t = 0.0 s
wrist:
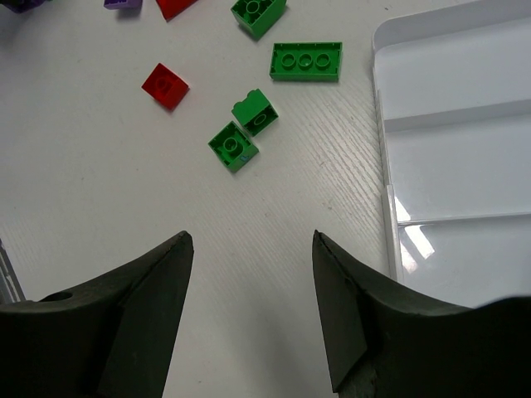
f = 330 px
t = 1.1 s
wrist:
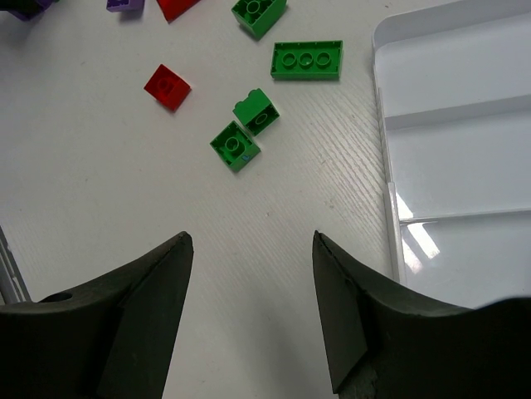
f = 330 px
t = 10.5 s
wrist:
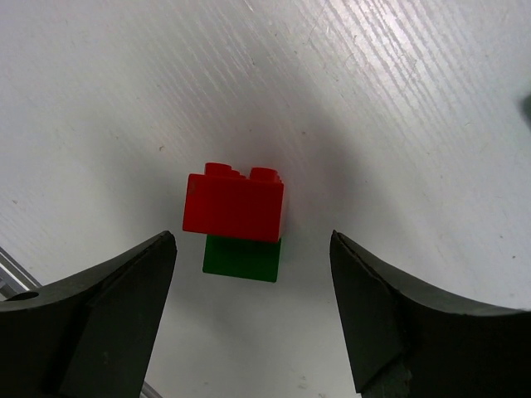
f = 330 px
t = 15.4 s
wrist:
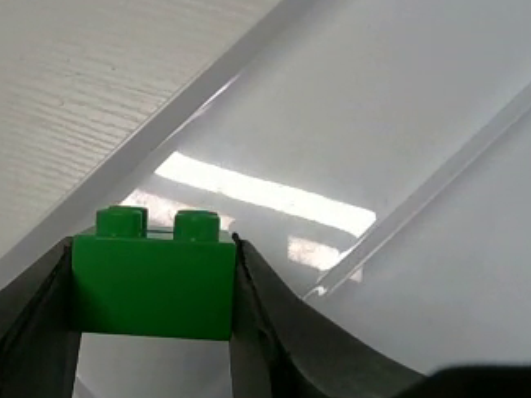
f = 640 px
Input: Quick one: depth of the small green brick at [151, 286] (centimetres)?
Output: 13
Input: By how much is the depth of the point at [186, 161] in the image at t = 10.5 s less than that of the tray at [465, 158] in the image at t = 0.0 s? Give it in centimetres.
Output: 9
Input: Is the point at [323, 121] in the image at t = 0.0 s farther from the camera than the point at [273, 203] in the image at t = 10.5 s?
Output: yes
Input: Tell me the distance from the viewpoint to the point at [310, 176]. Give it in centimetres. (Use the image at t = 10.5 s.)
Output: 16
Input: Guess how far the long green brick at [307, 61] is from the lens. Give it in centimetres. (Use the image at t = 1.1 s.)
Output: 30
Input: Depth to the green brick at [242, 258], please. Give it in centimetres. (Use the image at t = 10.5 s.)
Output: 14
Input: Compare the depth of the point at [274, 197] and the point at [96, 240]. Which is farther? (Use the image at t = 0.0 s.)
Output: point at [96, 240]
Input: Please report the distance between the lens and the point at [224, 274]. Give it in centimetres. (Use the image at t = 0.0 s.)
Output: 31
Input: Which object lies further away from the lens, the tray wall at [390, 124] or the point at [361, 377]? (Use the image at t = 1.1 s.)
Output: tray wall at [390, 124]
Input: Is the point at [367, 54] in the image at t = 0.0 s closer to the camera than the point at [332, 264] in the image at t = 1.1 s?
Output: no
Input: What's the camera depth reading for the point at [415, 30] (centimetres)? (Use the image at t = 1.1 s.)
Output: 27
